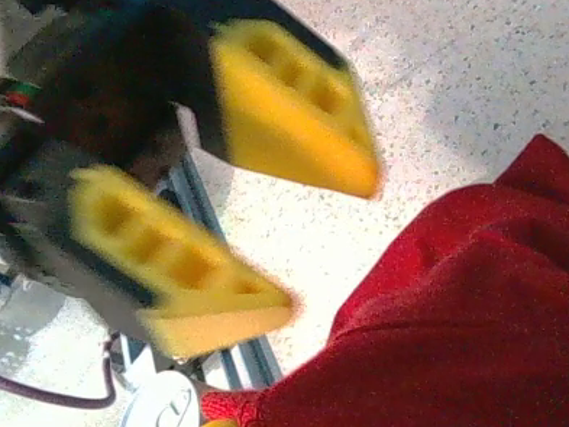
How distant is the point at (319,256) from the point at (287,48)? I need it in centimeters. Format: JSON Answer: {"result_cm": 22.0}
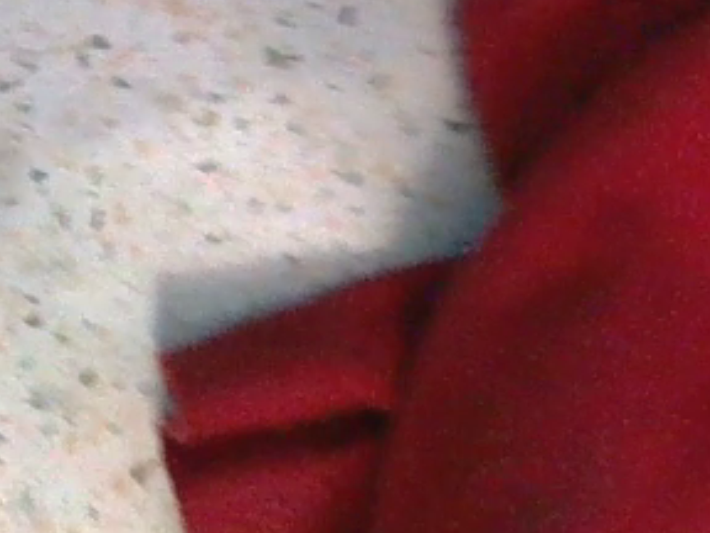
How distant is the point at (637,235) from the point at (669,176)? I need it in centimeters. Format: JSON Answer: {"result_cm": 1.3}
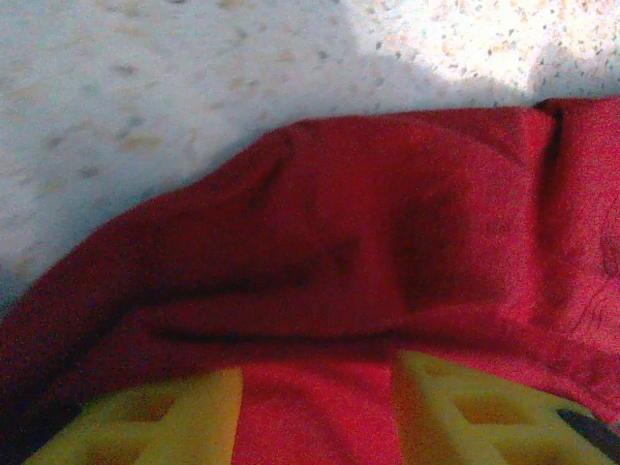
How distant is the point at (190,288) from the point at (522,256)? I need it in centimeters. Format: JSON Answer: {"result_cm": 9.9}
